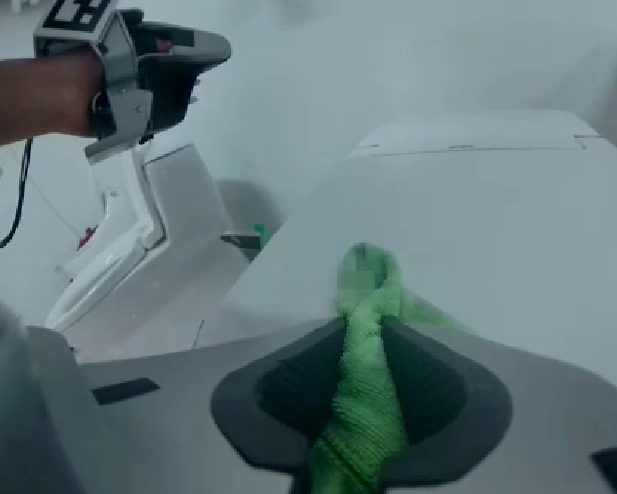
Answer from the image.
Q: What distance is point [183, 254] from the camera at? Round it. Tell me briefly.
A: About 28 inches from the camera.
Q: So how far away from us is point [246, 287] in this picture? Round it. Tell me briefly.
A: Depth: 8 inches.
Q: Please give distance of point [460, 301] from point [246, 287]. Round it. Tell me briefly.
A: Close to 7 inches.
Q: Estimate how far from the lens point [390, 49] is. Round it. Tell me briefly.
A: It's about 15 inches away.
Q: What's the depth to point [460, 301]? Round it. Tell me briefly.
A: Roughly 5 inches from the viewpoint.
